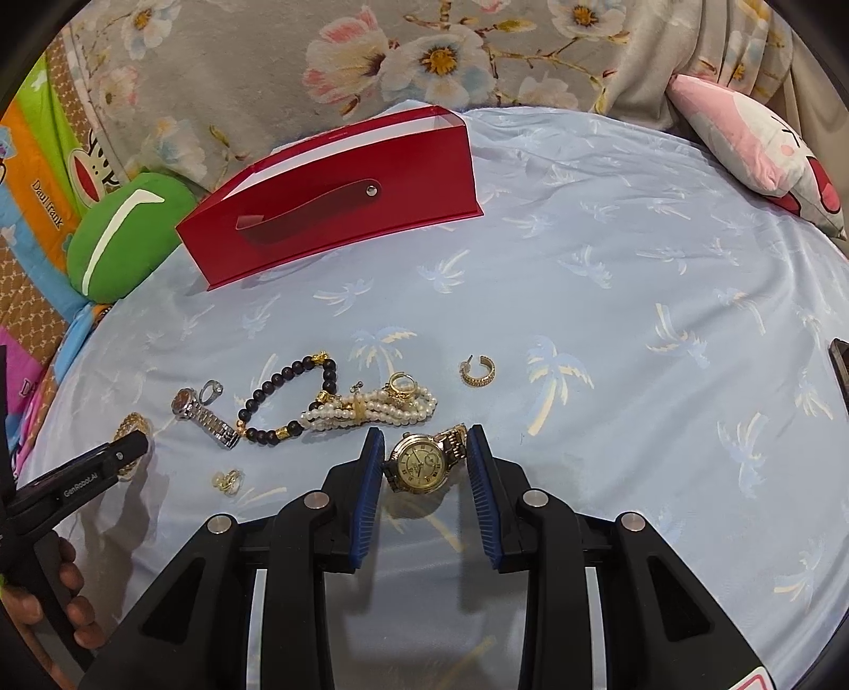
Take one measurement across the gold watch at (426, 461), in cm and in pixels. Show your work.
Physical size ≈ 2.2 cm
Edge pixels: (422, 434), (432, 491)
Size in the image = √((432 − 422)² + (491 − 434)²) = 58 px
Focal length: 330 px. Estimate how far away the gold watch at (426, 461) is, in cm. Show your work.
Depth = focal length × physical size ÷ size in the image = 330 × 2.2 ÷ 58 = 12.5 cm
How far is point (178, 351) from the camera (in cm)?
25.6
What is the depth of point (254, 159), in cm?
54.8
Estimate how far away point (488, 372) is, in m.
0.172
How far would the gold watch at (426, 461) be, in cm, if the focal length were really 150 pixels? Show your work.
Depth = focal length × physical size ÷ size in the image = 150 × 2.2 ÷ 58 = 5.7 cm
